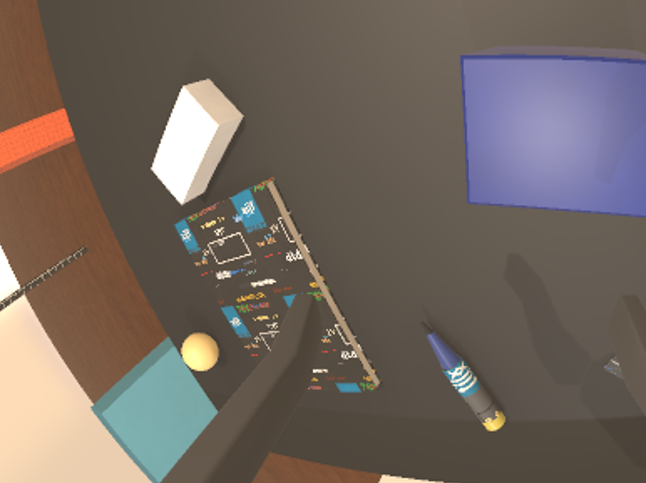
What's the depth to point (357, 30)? 22.9 cm, roughly.
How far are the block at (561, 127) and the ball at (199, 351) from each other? Roughly 39.8 cm in a straight line.
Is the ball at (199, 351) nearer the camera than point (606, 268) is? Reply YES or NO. NO
